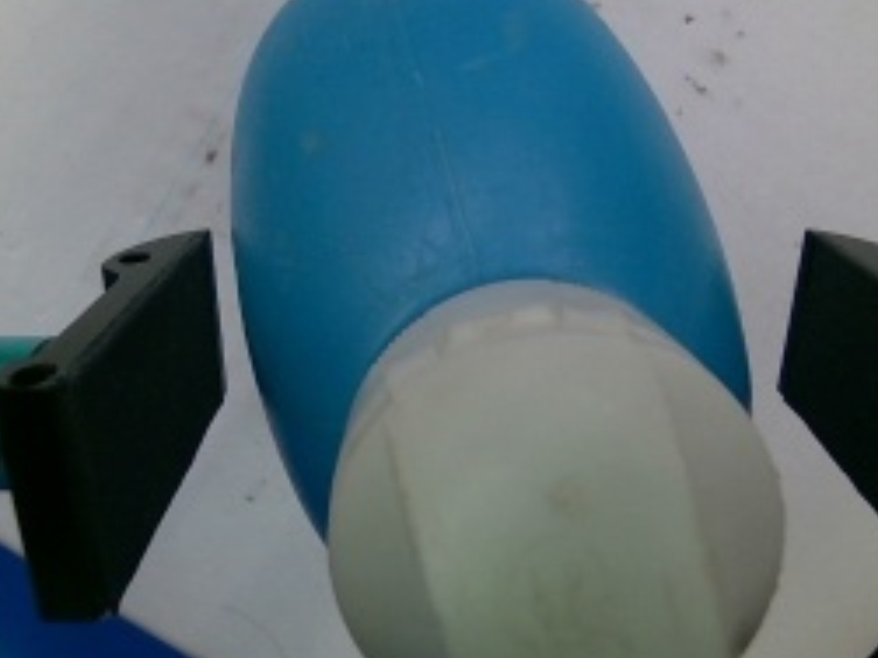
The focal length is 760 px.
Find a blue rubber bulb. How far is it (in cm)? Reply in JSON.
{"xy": [459, 162], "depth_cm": 5.6}
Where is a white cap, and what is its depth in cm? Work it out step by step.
Location: (557, 505)
Edge pixels: (337, 479), (774, 479)
Apparent size = 774 - 337 = 437 px
Physical size ≈ 2.5 cm
Depth = focal length × physical size / apparent size = 760 × 2.5 / 437 = 4.3 cm
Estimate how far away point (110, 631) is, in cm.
25.7
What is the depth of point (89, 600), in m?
0.072
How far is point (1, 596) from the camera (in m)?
0.244
